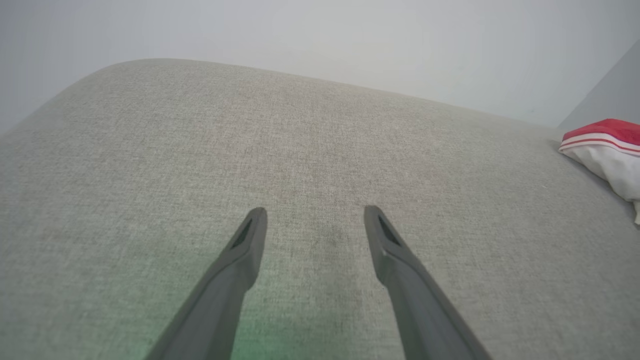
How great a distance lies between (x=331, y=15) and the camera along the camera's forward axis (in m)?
0.403

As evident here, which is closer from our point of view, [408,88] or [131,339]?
[131,339]

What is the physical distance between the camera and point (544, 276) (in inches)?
5.70

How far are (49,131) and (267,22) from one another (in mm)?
342

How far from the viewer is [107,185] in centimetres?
15.1

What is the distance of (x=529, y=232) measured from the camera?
0.547ft

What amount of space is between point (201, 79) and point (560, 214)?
35.4 centimetres

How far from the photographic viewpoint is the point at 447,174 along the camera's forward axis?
19.7cm

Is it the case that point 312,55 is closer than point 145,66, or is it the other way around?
point 145,66

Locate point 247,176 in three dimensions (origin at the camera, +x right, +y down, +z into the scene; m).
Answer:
(-0.048, 0.002, 0.167)

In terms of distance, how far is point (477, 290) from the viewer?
0.437 ft

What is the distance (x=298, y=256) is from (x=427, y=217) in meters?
0.091

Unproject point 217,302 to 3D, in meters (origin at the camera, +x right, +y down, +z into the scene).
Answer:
(-0.026, 0.034, 0.064)

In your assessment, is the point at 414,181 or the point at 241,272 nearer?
the point at 241,272

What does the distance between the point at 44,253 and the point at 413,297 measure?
17.4 cm

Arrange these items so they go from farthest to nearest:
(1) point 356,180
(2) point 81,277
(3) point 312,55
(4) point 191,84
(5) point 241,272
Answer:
(3) point 312,55 → (4) point 191,84 → (1) point 356,180 → (2) point 81,277 → (5) point 241,272

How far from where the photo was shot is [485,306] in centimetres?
12.8

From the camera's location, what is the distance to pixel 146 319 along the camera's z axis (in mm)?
105

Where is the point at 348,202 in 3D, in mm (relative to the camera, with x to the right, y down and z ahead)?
(20, 19, 163)

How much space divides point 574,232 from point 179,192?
0.921 ft

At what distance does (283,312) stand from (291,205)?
61 millimetres

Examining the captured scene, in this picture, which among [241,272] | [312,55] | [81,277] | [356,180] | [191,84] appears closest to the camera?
[241,272]

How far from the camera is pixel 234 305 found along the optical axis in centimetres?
7.1
